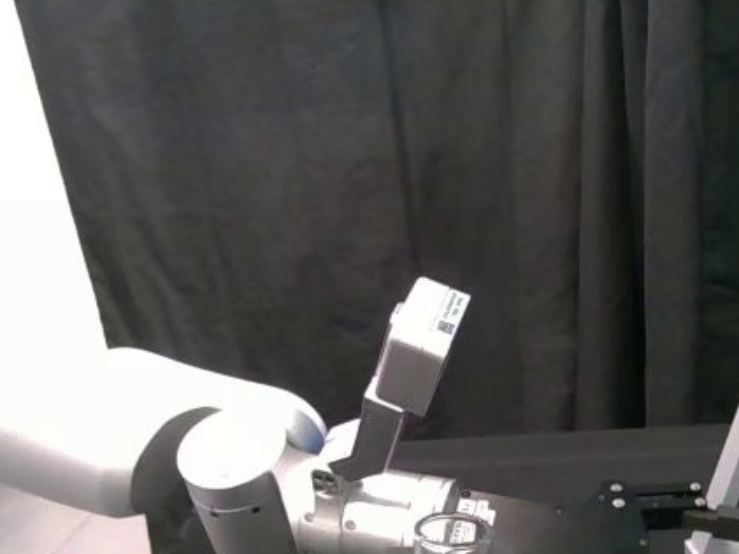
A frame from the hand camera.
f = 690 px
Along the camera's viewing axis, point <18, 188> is 1926 millimeters out.
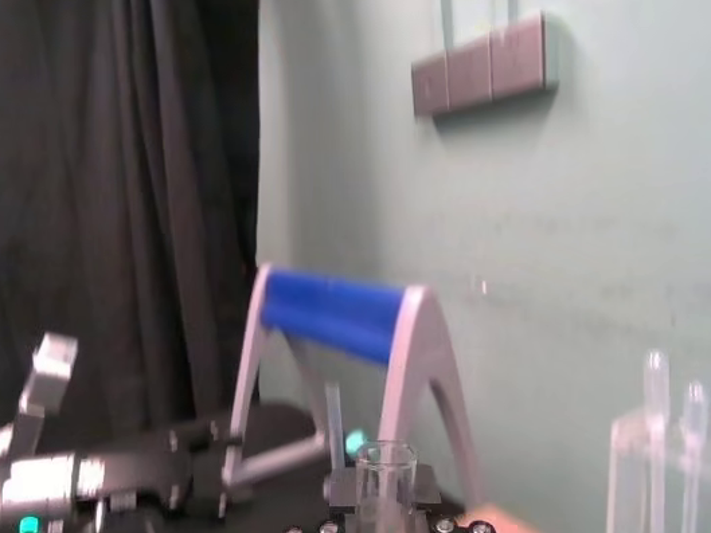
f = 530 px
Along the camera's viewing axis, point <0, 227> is 1112 millimeters out.
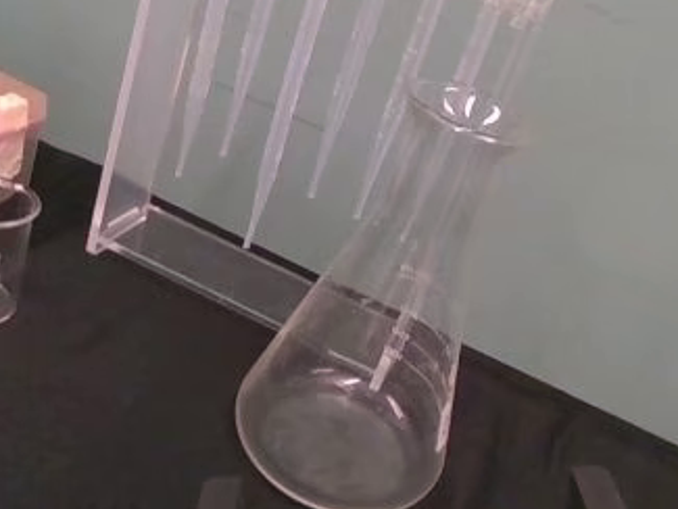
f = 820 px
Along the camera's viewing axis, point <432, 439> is 319 millimeters out.
